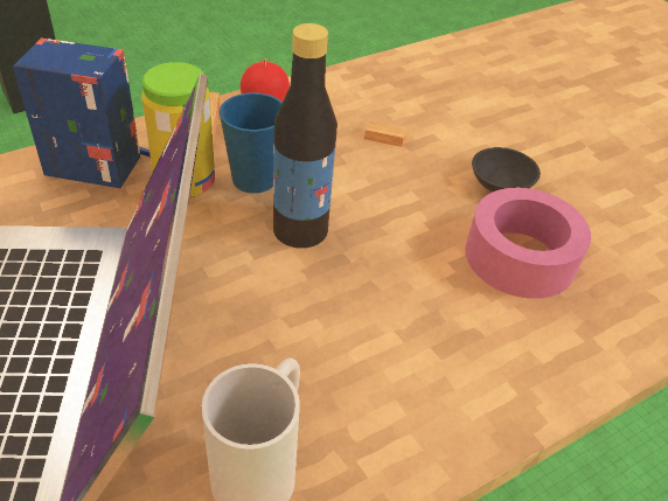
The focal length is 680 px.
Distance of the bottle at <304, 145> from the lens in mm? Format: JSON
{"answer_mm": 629}
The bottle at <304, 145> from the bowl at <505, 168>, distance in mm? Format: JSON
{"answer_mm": 310}
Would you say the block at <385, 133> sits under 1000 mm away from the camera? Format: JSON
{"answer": true}
